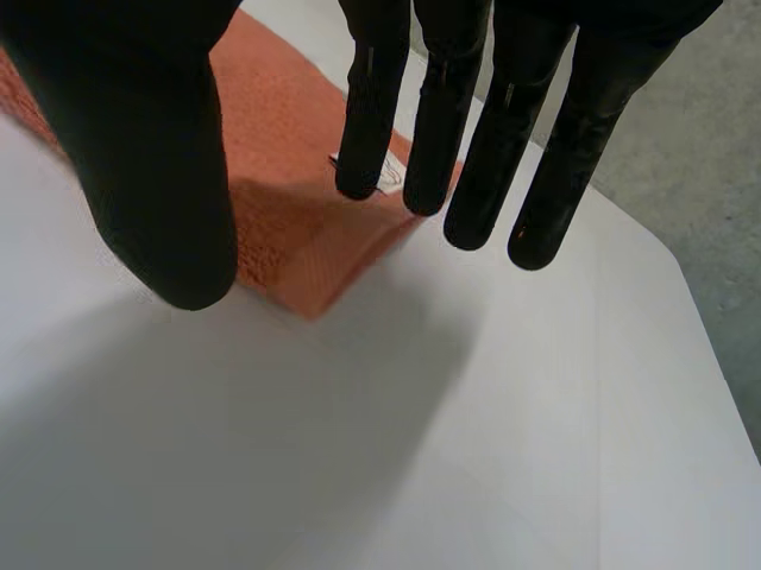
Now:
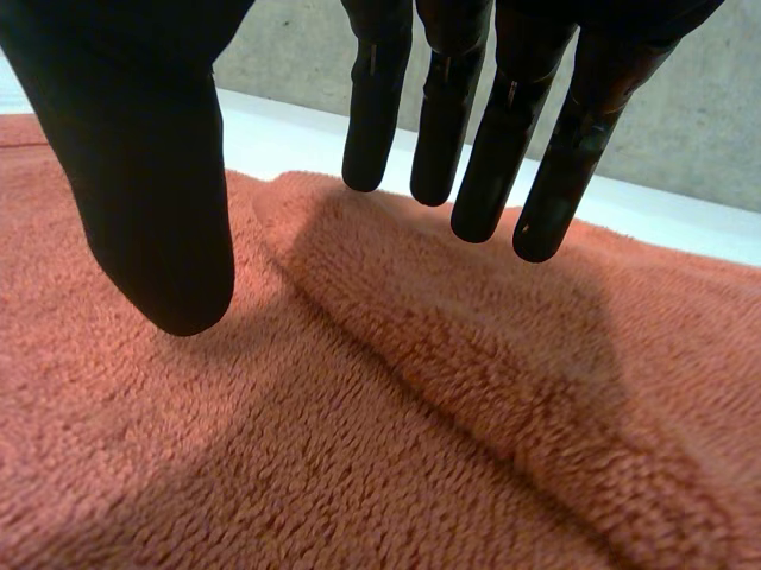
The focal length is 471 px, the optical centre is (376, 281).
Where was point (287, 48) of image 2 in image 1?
out of view
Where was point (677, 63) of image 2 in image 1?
out of view
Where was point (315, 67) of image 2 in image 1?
out of view
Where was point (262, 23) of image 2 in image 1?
out of view
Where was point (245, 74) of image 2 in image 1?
out of view
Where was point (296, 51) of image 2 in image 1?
out of view
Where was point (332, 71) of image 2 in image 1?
out of view
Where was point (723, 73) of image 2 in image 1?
out of view
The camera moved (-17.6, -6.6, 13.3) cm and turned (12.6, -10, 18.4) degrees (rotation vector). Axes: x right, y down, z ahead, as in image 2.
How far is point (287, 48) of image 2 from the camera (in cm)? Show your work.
Match in image 1: out of view, so can't triangulate
Depth by eye: about 62.8 cm
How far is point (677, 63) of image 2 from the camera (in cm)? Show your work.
Match in image 1: out of view, so can't triangulate
Depth by eye: about 46.4 cm
